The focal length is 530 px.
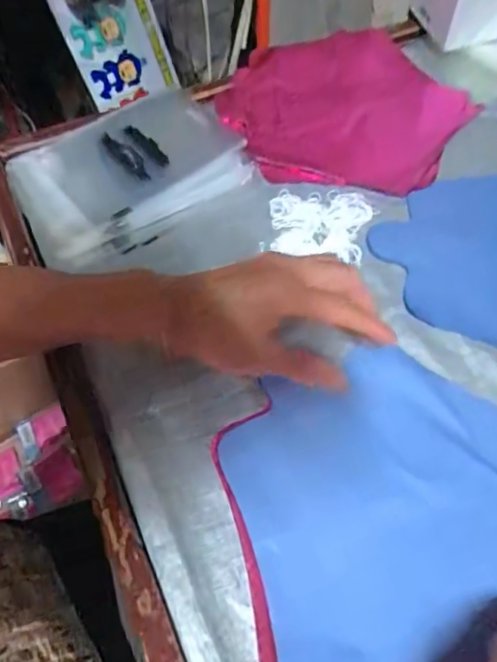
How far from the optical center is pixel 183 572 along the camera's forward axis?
331 millimetres

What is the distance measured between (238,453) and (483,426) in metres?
0.18

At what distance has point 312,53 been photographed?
59.3cm

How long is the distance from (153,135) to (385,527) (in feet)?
1.37

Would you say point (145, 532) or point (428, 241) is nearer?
point (145, 532)

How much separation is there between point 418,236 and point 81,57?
87.3 centimetres

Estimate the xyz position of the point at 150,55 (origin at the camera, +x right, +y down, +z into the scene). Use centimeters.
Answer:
(-20.6, -58.2, 113.7)

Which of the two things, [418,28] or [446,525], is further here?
[418,28]

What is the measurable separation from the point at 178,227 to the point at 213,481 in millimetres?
240

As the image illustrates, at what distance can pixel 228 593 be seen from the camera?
13.01 inches

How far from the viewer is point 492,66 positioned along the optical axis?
63.3 centimetres

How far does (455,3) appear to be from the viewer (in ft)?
1.87

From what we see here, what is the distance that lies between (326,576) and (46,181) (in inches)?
16.23

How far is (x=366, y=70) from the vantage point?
23.61 inches

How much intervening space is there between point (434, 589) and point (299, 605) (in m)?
0.09

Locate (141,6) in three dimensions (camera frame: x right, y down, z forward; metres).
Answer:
(-0.225, -0.685, 1.139)

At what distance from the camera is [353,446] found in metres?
0.39

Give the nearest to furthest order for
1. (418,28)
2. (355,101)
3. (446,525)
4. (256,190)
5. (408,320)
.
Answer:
(446,525) → (408,320) → (256,190) → (355,101) → (418,28)

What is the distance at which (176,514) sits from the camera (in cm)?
35.0

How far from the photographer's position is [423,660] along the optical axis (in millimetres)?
312

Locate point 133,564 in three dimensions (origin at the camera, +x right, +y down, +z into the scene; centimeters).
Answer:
(-7.2, 14.6, 33.0)

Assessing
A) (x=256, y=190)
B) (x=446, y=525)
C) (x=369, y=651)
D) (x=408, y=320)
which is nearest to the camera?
(x=369, y=651)

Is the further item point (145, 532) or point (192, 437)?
point (192, 437)
